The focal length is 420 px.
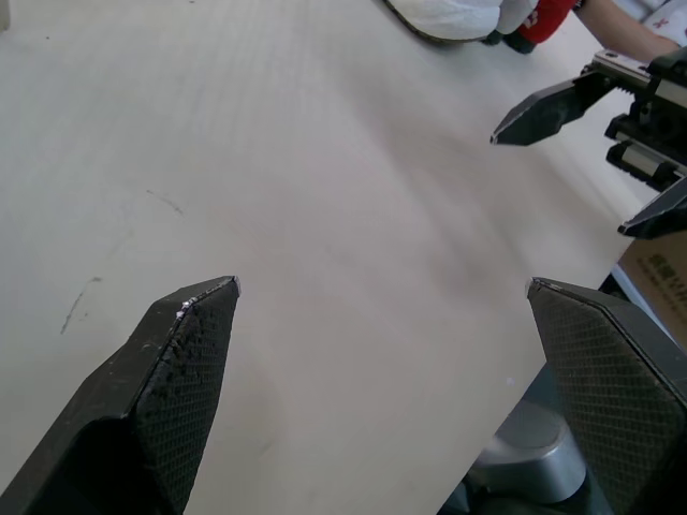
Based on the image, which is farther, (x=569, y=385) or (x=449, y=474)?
(x=449, y=474)

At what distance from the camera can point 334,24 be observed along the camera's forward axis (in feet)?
0.85

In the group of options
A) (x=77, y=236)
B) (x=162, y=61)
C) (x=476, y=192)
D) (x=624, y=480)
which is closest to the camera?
(x=624, y=480)

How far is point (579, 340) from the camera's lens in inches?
3.14

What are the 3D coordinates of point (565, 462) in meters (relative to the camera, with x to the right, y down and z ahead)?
(0.167, 0.156, 0.319)

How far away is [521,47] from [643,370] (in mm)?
428

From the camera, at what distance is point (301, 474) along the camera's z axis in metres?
0.12

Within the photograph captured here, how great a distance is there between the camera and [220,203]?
156 mm

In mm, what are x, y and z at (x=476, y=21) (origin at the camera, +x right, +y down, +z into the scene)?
(97, -173, 312)

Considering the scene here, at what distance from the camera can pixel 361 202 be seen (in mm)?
195

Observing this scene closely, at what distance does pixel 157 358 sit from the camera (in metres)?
0.06

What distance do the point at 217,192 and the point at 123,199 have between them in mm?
32

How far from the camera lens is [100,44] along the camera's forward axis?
6.42 inches

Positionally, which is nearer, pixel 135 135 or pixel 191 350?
pixel 191 350

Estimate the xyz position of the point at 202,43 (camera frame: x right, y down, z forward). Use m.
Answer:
(-0.064, -0.097, 0.192)

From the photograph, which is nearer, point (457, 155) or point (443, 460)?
point (443, 460)

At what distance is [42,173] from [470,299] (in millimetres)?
174

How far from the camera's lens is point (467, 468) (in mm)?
157

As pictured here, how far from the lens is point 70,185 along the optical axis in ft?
0.43

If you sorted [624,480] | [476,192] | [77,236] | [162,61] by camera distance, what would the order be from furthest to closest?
[476,192] > [162,61] > [77,236] > [624,480]

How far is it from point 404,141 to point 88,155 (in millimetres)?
155

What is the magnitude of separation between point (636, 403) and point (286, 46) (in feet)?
0.72
